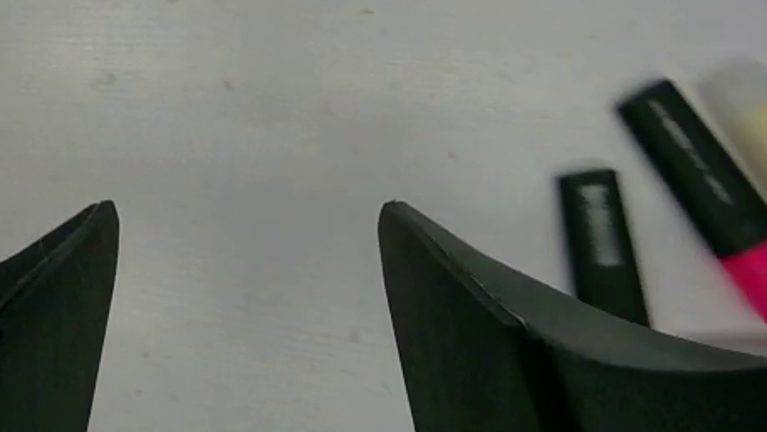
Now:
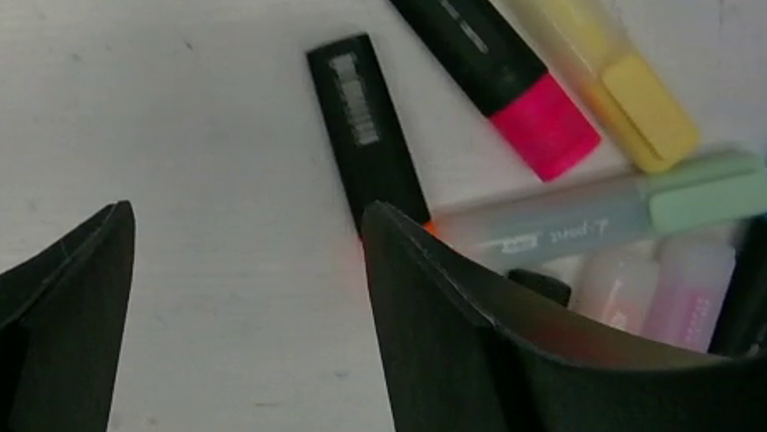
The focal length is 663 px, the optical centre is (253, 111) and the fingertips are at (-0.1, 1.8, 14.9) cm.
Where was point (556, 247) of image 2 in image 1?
out of view
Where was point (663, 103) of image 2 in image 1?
out of view
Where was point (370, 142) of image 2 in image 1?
[610, 264]
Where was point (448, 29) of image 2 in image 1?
[692, 178]
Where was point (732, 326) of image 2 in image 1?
out of view
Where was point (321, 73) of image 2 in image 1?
[569, 197]
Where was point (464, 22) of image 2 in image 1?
[710, 174]
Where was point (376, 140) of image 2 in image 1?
[617, 263]
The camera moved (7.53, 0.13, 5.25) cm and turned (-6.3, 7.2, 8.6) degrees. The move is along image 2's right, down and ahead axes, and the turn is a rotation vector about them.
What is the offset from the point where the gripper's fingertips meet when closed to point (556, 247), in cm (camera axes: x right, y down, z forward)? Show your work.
Match in image 1: out of view, so can't triangulate
Depth by eye ≈ 23.8 cm
Right of the camera = (x − centre x) × depth ÷ focal length = (556 − 253) × 23.8 ÷ 663 = 10.9 cm
Down from the camera = (y − centre y) × depth ÷ focal length = (247 − 111) × 23.8 ÷ 663 = 4.9 cm
Offset = (right, down, depth) − fingertips = (10.9, 4.9, 23.8) − (-0.1, 1.8, 14.9) = (11.0, 3.1, 8.9) cm
Between the fingers? no
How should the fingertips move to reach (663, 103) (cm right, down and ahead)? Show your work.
Match in image 1: out of view, so can't triangulate
Depth by eye ≈ 22.7 cm
Right of the camera ≈ 14.2 cm
Down from the camera ≈ -0.3 cm
Offset = (right, down, depth) − fingertips = (14.2, -0.3, 22.7) − (-0.1, 1.8, 14.9) = (14.3, -2.1, 7.8) cm
Between the fingers? no
